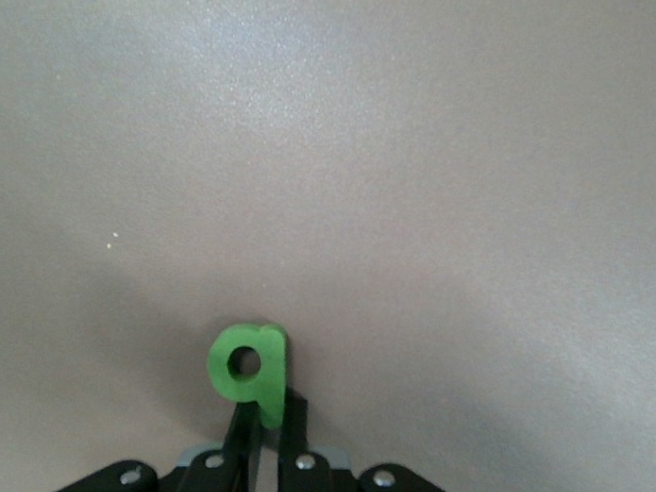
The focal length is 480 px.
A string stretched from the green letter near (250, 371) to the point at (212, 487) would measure 4.6 cm.
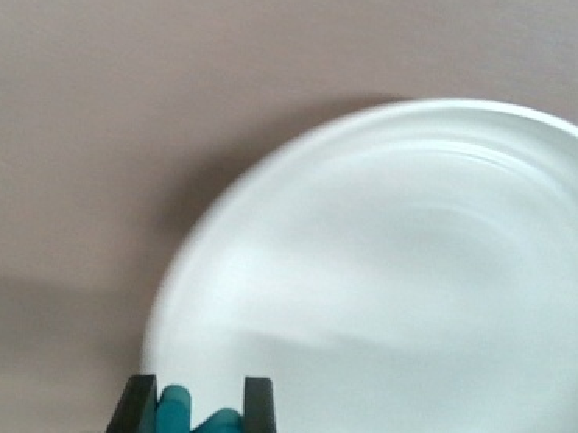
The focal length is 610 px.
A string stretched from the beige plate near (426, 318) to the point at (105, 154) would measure 13.4 cm.
